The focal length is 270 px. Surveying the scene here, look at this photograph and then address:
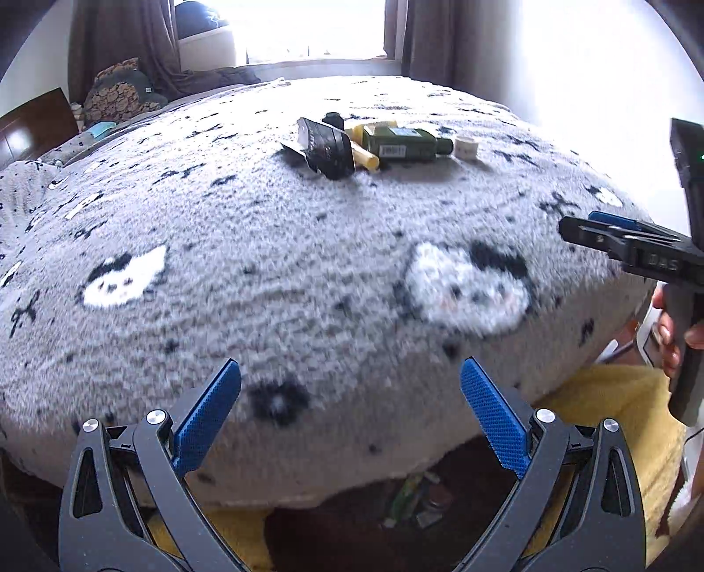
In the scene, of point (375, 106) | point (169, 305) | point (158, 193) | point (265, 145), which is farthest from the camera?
point (375, 106)

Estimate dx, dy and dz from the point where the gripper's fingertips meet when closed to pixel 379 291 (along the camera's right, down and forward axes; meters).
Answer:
(0.014, -0.031, 0.019)

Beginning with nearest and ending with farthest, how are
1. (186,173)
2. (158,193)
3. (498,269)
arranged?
1. (498,269)
2. (158,193)
3. (186,173)

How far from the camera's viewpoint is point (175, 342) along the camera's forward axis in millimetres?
125

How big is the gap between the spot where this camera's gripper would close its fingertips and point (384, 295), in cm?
3.8

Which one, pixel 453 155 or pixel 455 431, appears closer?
pixel 455 431

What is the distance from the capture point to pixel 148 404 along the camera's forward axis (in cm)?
10.3

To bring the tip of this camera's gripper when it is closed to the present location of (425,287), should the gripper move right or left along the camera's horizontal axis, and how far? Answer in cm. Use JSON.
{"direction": "right", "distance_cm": 4.1}

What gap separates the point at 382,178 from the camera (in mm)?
242

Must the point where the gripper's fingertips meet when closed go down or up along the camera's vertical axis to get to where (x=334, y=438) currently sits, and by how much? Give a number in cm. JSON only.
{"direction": "down", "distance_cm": 4.3}

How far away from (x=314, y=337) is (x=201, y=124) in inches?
23.45

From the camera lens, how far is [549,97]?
0.90 m

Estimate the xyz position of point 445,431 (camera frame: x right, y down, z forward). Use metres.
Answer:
(0.057, 0.092, 0.143)

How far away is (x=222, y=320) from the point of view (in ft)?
0.45

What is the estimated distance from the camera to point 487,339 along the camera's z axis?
0.14 meters

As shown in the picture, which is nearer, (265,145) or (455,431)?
(455,431)

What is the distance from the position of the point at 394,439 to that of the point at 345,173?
226 mm

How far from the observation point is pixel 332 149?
9.34 inches

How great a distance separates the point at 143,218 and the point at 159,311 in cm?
14.2

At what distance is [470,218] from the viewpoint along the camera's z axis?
7.66 inches

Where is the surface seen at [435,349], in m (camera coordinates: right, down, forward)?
(0.043, 0.034, 0.135)

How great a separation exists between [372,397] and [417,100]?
69.0 centimetres

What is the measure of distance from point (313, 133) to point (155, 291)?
21.2cm

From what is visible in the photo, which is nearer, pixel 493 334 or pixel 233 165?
pixel 493 334

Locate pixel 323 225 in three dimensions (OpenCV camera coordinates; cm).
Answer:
(-2.1, -4.1, 18.7)

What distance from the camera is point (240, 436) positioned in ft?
0.36

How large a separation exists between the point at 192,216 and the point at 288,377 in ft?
0.55
